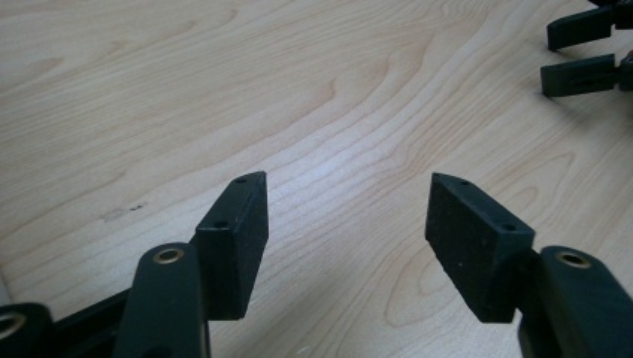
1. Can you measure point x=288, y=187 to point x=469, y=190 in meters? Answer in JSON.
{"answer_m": 0.096}
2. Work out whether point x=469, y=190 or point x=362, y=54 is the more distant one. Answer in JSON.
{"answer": "point x=362, y=54"}
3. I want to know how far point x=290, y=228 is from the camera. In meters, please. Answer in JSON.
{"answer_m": 0.154}
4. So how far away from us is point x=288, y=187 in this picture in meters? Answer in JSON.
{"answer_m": 0.166}
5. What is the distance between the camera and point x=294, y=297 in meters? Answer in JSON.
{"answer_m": 0.138}
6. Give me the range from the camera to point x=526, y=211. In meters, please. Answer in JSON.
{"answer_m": 0.182}
